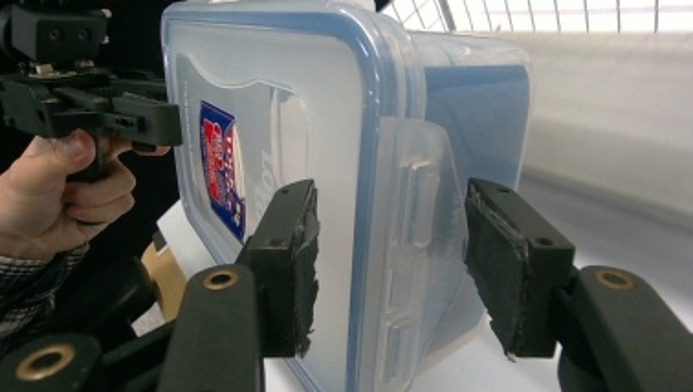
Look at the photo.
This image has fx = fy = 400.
Checking: how far is pixel 83,61 from my camera right now? Give it in mm.
Answer:
273
Give me the range from the camera to pixel 598,328. Give it in mm.
Answer:
60
From where the camera is, is pixel 488,123 the more distant one compared to pixel 22,57? Write 1 for yes and 0 for no.
Answer:
0
I'd like the distance from the camera to pixel 94,54. Give it in mm.
Answer:
279
Distance from camera to pixel 21,253: does it exceed 150 millimeters? Write 1 for yes and 0 for no.
Answer:
1
How far is pixel 22,57 from pixel 558,136? Give it in mm.
Answer:
362
camera to pixel 558,136 distance pls
Give it in mm.
Answer:
280
